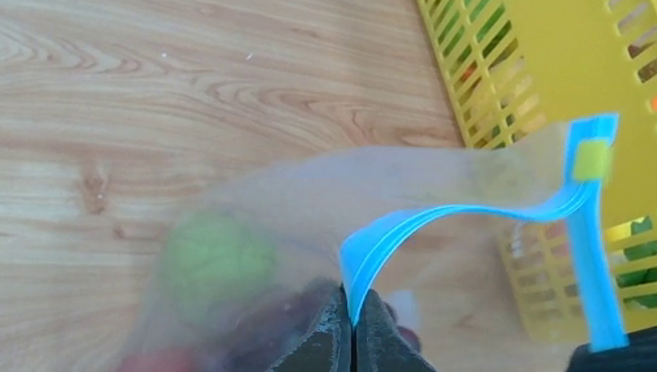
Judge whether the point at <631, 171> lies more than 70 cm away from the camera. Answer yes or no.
no
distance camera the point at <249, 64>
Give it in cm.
about 44.9 cm
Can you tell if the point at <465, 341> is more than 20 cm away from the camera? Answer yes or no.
yes
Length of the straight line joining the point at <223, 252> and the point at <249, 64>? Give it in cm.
about 15.7 cm
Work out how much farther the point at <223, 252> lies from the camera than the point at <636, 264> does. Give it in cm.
about 5.2 cm
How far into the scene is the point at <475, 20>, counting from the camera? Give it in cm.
about 44.8 cm
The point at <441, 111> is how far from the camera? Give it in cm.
about 50.3 cm
